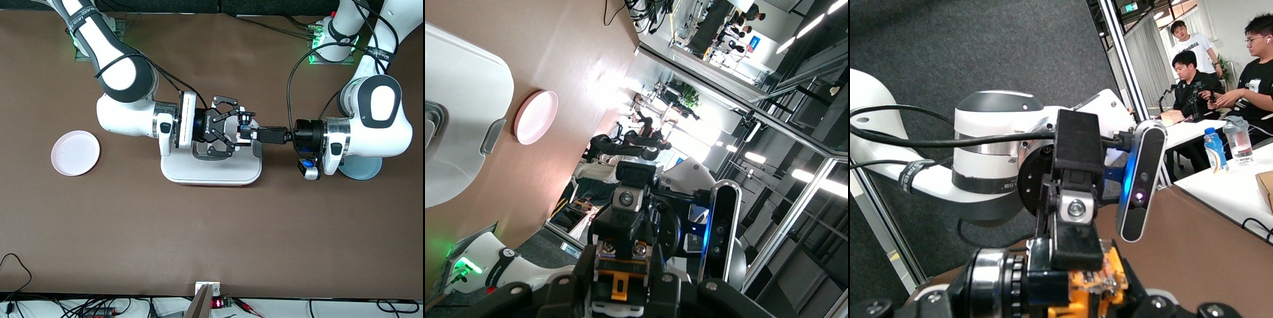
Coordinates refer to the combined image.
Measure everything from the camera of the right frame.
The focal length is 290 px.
> Can you tell if the switch located at <1088, 290> is more than 6 cm away from the camera? (Y/N)
Y
> Please tell me whether the point at <979, 174> or the point at <970, 263> is farther from the camera.
Depth comparison of the point at <979, 174> and the point at <970, 263>: the farther is the point at <979, 174>.
> Not the pixel distance, the real one: how far is the switch located at <1088, 290> from the point at <1005, 284>?
The distance separating the switch located at <1088, 290> and the point at <1005, 284> is roughly 3.4 cm.
> Q: distance between the point at <1047, 13> and the point at <1221, 226>?
The real-world distance between the point at <1047, 13> and the point at <1221, 226> is approximately 104.1 cm.
> How far is the point at <1047, 13> from where the picture was taken?
Looking through the camera, the point at <1047, 13> is about 122.2 cm away.
> How far apart are the point at <970, 263> and the point at <979, 174> in real space, point to point?
A straight line from the point at <970, 263> to the point at <979, 174> would be 19.8 cm long.
> How far are the point at <1072, 275> and the point at <1222, 206> from each other?
Measured in 3D, the distance from the point at <1072, 275> to the point at <1222, 206> is 97.3 cm.
> If you measured from the camera, how much farther would the point at <1222, 206> be than the point at <1072, 275>?
From the viewpoint, the point at <1222, 206> is farther than the point at <1072, 275> by approximately 81.1 cm.
